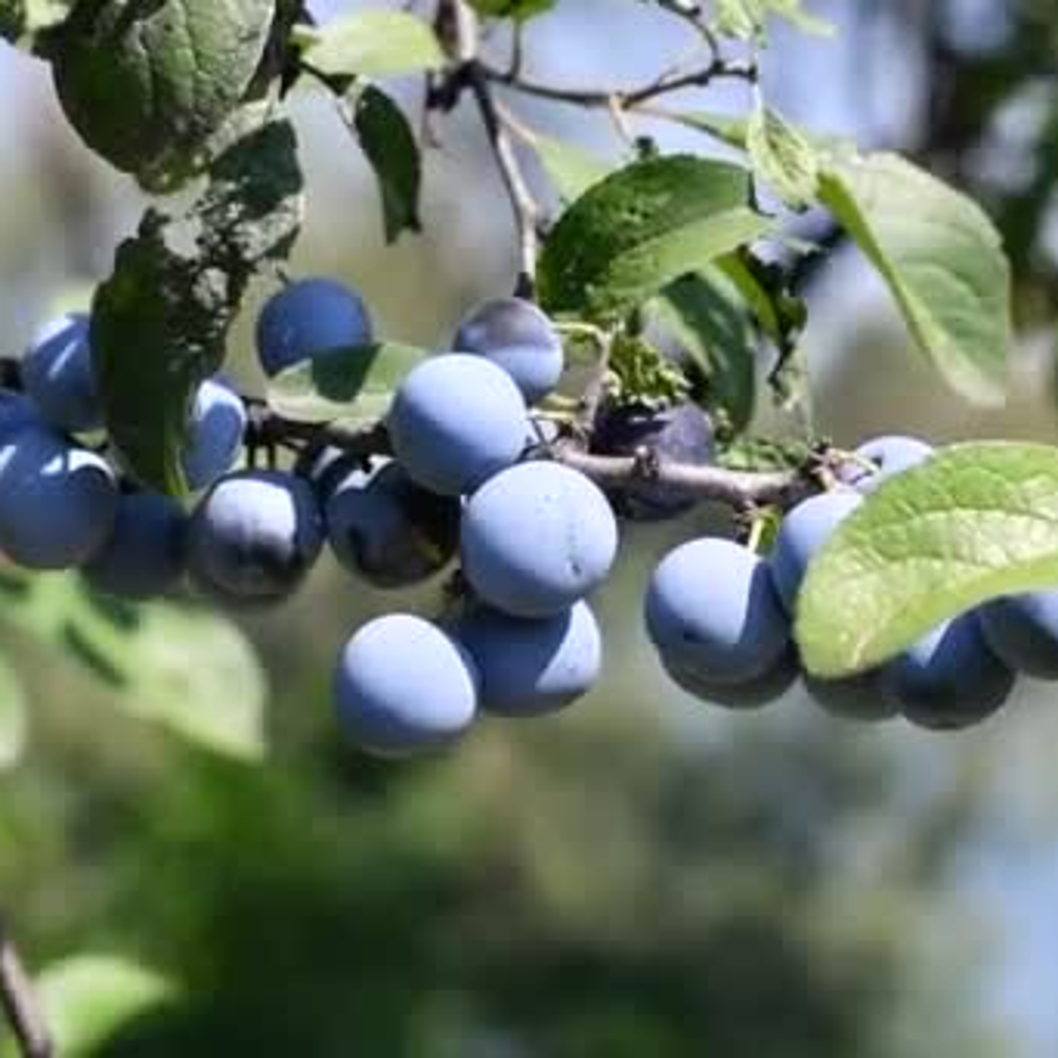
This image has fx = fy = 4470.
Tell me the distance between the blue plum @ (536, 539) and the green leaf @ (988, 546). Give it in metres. roughly 0.053 m
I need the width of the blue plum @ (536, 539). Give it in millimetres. roughly 14 mm
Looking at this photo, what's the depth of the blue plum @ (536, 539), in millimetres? roughly 438 mm
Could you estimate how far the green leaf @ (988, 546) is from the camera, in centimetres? roughly 40.2 cm
